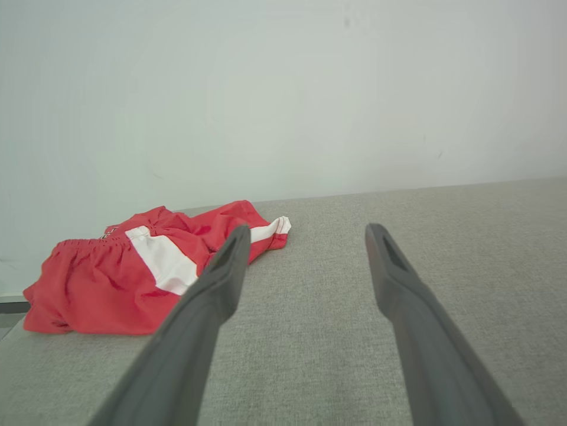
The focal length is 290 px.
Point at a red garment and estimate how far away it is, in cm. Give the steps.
Position in the image: (116, 278)
Endpoints: (25, 317), (288, 220)
Span in pixels = √((288 − 25)² + (317 − 220)²) = 280 px
Physical span ≈ 26.6 cm
Distance = focal length × physical span ÷ span in pixels = 290 × 26.6 ÷ 280 = 27.6 cm
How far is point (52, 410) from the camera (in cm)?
19.2
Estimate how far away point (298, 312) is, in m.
0.239
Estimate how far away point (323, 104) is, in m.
0.534
